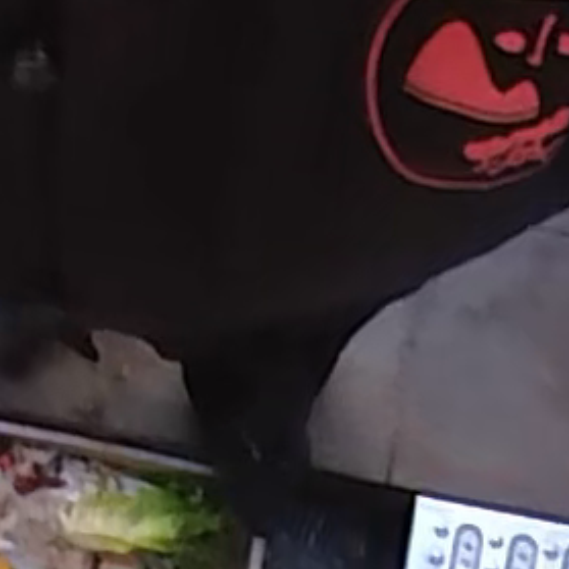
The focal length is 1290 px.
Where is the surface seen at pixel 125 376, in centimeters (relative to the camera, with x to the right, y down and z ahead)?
(-16.6, 9.6, 133.6)

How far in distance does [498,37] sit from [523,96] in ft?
0.05

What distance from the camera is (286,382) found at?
1.29 metres

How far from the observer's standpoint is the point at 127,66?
26.2 centimetres

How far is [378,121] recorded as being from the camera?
0.863 feet

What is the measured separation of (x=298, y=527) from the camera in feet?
4.72

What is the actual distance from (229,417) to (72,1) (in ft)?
3.55

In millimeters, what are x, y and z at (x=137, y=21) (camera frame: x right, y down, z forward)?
(-28, -51, 250)

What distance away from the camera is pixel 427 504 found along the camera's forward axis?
131.7 cm

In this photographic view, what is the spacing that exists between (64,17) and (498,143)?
0.09 metres

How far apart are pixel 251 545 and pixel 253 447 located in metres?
0.13

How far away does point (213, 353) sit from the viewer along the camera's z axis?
1.30 meters

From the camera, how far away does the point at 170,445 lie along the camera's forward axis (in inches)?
52.39

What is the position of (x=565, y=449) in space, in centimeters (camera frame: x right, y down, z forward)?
(29.7, 17.5, 136.5)

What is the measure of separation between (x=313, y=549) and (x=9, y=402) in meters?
0.38

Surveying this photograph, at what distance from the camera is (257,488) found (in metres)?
1.29

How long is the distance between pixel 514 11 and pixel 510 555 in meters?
1.16

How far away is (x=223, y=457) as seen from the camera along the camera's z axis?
1.32 metres
